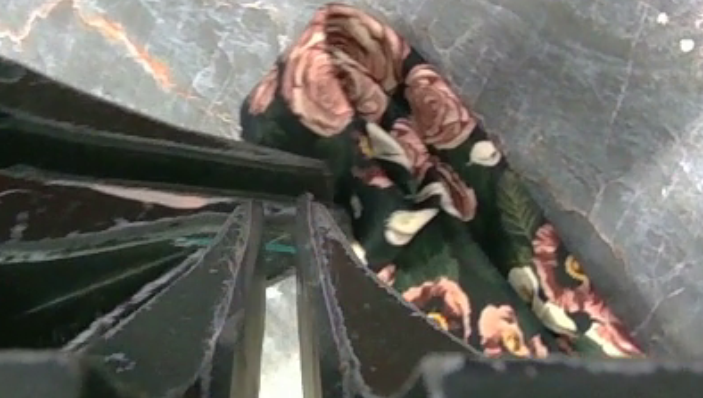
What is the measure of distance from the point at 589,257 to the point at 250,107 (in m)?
0.088

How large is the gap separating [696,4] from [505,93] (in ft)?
0.145

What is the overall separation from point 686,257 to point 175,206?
0.102 metres

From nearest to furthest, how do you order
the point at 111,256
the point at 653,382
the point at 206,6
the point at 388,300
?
the point at 653,382 < the point at 388,300 < the point at 111,256 < the point at 206,6

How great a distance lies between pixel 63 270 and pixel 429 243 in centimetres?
8.2

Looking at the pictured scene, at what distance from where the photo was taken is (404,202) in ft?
0.589

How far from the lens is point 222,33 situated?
0.786 ft

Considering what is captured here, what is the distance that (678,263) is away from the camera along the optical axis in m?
0.163

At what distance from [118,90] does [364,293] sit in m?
0.202

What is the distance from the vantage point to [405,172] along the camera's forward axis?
7.02 inches

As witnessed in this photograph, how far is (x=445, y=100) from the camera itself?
0.617 ft

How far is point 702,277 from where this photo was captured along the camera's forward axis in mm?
161

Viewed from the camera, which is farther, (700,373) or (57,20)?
(57,20)

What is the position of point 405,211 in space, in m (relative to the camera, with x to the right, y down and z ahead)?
(0.012, 0.003, 0.180)

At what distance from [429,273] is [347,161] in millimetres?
33

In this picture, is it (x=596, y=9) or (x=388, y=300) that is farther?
(x=596, y=9)

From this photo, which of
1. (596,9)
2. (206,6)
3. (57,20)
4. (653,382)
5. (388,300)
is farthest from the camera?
(57,20)

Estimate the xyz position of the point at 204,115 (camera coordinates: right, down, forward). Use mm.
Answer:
(-48, -27, 247)

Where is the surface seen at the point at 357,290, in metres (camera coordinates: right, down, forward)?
(0.001, 0.011, 0.100)

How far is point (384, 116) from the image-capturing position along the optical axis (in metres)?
0.180

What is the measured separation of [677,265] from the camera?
16.4cm

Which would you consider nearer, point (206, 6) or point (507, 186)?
point (507, 186)

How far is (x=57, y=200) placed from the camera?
129 millimetres
